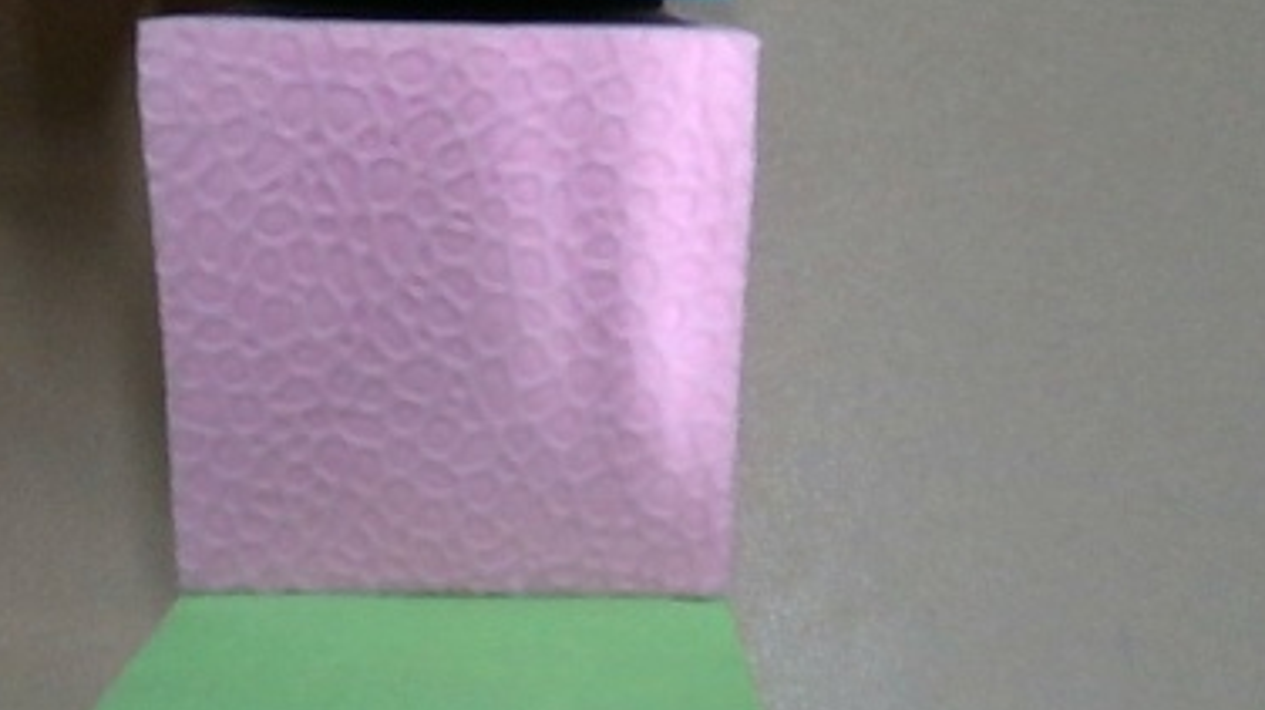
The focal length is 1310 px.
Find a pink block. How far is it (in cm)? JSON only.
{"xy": [449, 243], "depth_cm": 12.9}
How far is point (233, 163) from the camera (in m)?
0.126
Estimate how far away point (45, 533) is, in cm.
20.2
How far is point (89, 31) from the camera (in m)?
0.182
